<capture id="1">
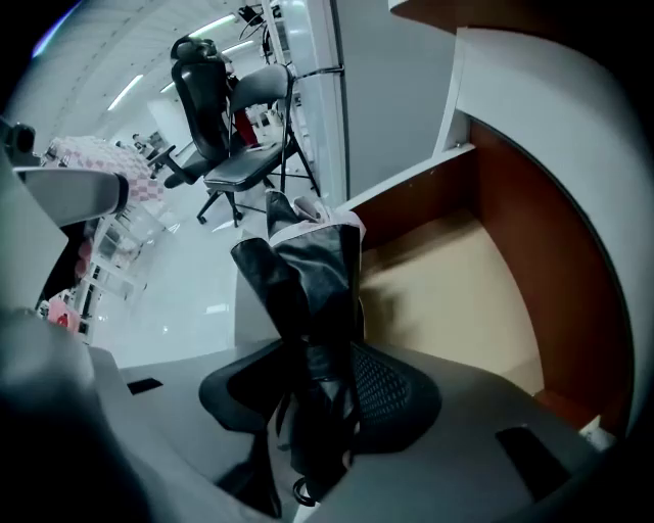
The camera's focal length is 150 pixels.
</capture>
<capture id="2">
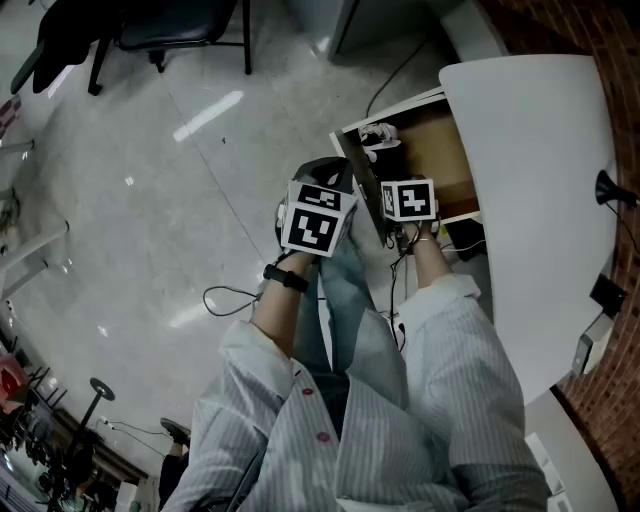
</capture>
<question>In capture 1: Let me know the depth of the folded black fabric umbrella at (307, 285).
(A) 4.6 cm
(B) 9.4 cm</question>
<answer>B</answer>
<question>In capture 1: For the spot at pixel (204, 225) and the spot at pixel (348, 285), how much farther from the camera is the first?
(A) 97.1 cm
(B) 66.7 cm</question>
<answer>A</answer>
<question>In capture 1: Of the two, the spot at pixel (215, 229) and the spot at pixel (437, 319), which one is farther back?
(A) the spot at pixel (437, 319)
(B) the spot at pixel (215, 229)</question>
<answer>B</answer>
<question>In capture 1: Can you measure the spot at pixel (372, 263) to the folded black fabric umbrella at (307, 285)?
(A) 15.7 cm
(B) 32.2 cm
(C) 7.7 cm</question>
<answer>A</answer>
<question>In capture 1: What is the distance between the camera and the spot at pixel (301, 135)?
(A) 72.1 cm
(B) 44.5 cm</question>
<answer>A</answer>
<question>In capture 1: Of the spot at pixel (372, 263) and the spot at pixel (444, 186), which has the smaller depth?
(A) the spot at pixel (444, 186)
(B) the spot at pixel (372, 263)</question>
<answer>A</answer>
